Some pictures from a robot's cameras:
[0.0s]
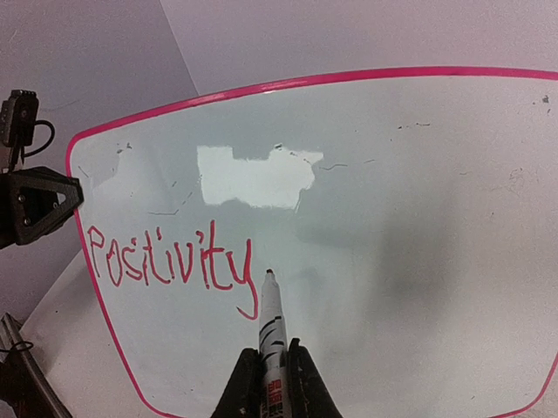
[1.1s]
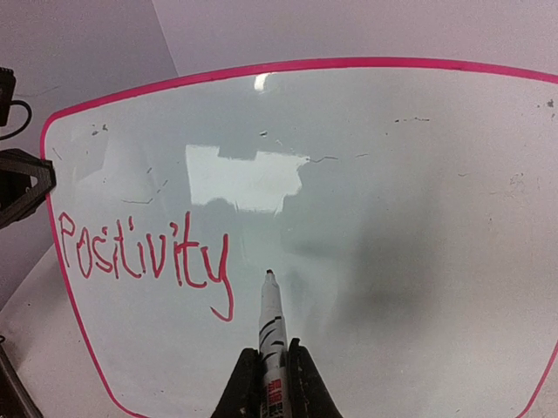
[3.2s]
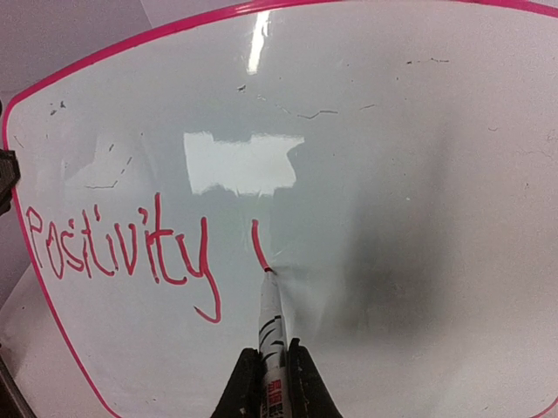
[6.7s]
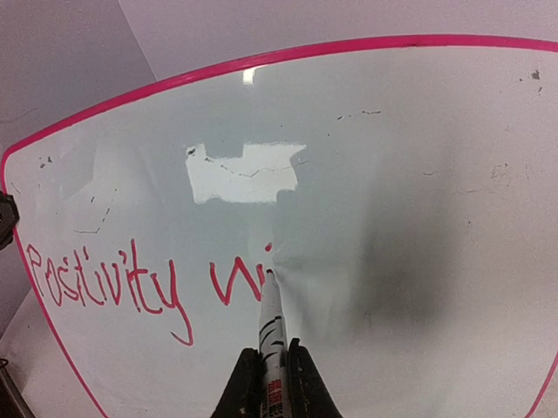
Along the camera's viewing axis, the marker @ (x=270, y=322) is 10.7 centimeters out.
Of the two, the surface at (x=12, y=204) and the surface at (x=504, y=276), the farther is the surface at (x=12, y=204).
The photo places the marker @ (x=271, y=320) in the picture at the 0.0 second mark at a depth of 10.5 centimeters.
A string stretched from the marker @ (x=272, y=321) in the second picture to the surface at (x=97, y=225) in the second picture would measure 16.3 centimeters.
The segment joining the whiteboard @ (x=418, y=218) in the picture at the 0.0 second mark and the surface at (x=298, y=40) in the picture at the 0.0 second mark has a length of 51.6 centimeters.
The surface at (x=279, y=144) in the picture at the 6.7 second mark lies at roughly 13.8 centimeters from the camera.
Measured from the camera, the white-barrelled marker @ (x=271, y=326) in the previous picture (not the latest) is 10.3 centimeters away.
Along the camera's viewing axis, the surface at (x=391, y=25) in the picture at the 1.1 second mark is 42.7 centimeters out.
